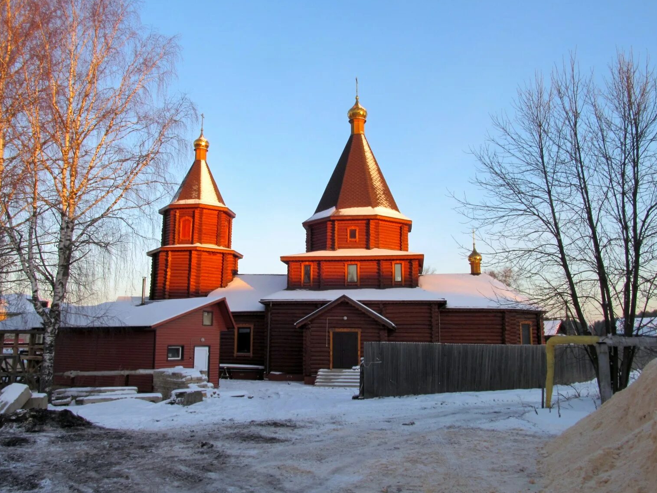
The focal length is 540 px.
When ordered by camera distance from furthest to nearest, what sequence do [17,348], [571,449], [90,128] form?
[17,348]
[90,128]
[571,449]

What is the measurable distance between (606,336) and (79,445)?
9.56m

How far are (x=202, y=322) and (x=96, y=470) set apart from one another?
15109mm

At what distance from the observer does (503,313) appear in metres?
25.9

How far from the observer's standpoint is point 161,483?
6574 millimetres

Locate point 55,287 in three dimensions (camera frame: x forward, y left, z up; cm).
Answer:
(1346, 675, -101)

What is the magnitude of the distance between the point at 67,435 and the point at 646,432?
9.17 m

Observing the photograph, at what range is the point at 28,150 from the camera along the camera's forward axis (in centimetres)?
1260

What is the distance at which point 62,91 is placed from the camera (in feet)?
45.1

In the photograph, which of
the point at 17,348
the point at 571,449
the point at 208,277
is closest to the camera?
the point at 571,449

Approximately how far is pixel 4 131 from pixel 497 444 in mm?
12214

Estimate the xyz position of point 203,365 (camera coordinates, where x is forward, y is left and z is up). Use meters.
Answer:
(22.02, 5.07, -4.82)

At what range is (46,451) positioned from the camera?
329 inches

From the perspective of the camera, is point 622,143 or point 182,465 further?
point 622,143

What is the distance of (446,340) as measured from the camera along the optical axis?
2615cm

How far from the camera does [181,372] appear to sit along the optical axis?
17.3 meters

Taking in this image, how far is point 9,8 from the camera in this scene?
477 inches

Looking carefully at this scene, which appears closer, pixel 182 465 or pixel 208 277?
pixel 182 465

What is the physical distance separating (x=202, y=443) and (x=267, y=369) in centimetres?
1777

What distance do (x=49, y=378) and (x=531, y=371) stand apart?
16.5m

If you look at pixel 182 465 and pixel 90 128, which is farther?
pixel 90 128

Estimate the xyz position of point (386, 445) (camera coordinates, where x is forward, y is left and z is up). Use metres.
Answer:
(9.05, -0.96, -3.30)

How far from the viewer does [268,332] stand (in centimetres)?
2670
